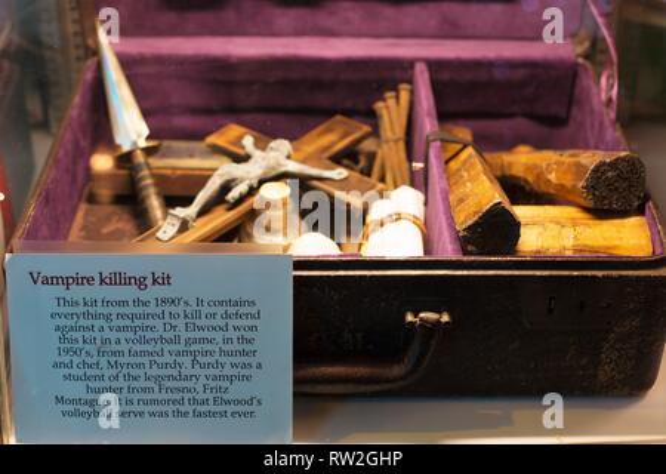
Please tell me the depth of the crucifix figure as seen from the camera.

~1027mm

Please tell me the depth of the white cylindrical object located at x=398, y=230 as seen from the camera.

~967mm

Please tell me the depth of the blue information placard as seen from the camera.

~878mm

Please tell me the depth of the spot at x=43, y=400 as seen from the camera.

~888mm

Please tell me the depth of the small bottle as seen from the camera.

~979mm

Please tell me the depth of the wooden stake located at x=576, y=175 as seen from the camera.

~967mm

